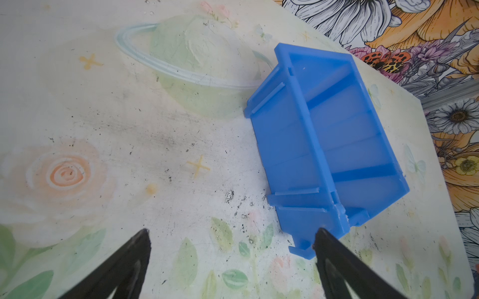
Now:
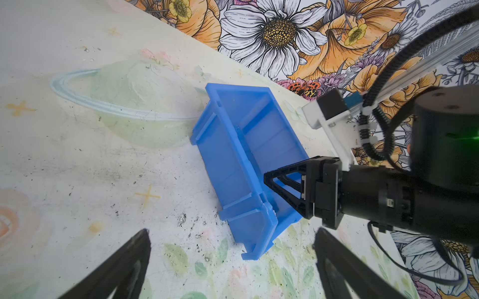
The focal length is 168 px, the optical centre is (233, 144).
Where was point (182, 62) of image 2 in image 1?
[242, 19]
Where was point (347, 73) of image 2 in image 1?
[461, 41]
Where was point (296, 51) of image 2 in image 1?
[389, 6]
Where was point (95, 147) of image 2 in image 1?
[153, 109]
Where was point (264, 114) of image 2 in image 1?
[338, 90]
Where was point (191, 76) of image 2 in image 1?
[250, 37]
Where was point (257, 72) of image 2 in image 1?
[326, 35]
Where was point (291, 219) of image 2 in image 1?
[352, 222]
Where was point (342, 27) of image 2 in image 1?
out of view
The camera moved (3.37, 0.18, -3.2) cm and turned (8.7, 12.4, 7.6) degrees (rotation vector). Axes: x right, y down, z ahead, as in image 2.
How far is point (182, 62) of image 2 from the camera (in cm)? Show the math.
Match in image 1: (242, 19)
Lens distortion: small, but non-square pixels can throw off triangulation
Depth ≈ 41.3 cm
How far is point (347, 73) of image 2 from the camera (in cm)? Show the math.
Match in image 1: (461, 41)
Lens distortion: small, but non-square pixels can throw off triangulation
Depth ≈ 65.5 cm
